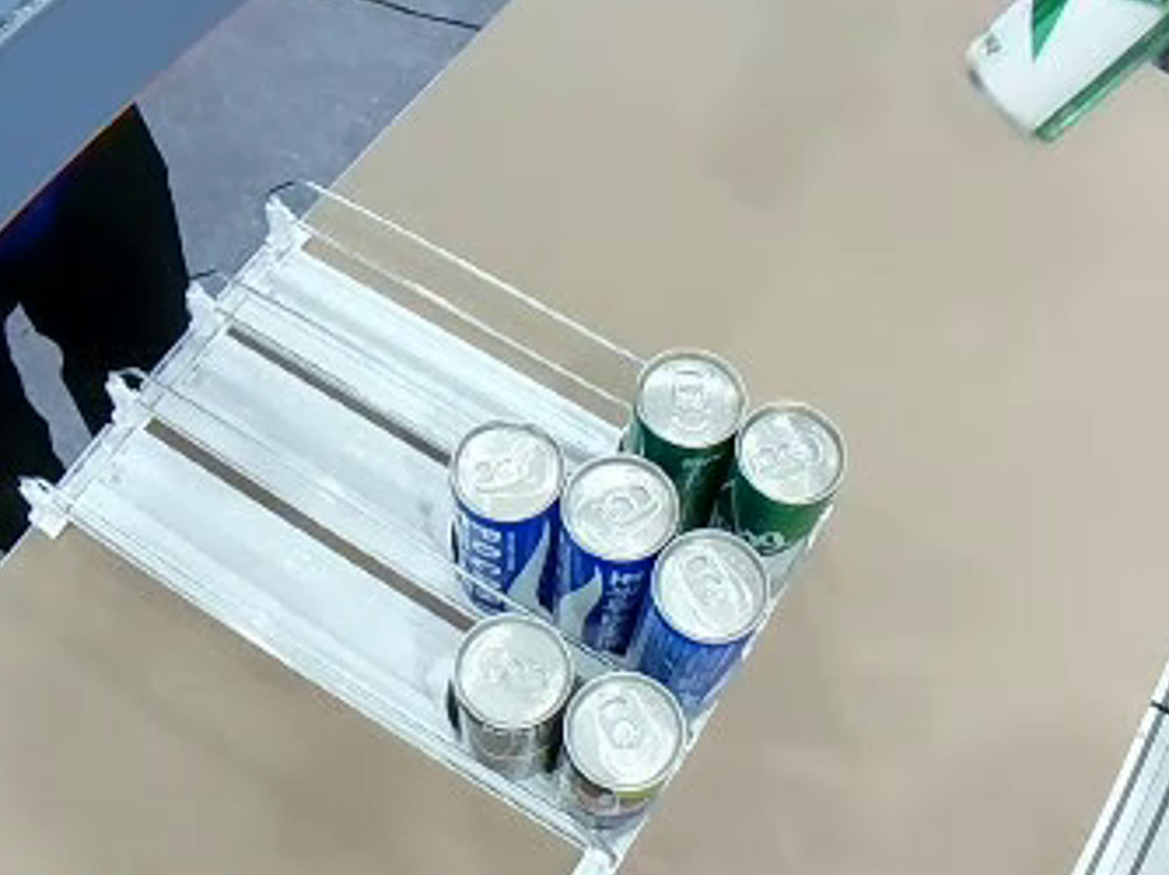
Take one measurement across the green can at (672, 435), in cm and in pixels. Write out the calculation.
Physical span: about 4.6 cm
Edge pixels: (630, 424), (728, 450)
Span in pixels = sqrt((728 - 630)^2 + (450 - 424)^2) = 101 px
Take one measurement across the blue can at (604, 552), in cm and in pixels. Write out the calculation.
Physical span: about 4.4 cm
Edge pixels: (556, 548), (654, 558)
Span in pixels = sqrt((654 - 556)^2 + (558 - 548)^2) = 99 px
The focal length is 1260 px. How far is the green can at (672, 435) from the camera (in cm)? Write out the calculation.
Depth = focal length * physical span / span in pixels = 1260 * 4.6 / 101 = 57.4 cm
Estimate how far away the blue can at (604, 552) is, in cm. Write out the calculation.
Depth = focal length * physical span / span in pixels = 1260 * 4.4 / 99 = 56.0 cm
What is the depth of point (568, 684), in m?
0.53
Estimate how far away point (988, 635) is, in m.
0.68
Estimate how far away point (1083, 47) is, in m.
0.42
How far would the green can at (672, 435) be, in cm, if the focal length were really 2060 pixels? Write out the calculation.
Depth = focal length * physical span / span in pixels = 2060 * 4.6 / 101 = 93.8 cm
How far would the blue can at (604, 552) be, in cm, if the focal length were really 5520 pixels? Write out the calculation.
Depth = focal length * physical span / span in pixels = 5520 * 4.4 / 99 = 245.3 cm
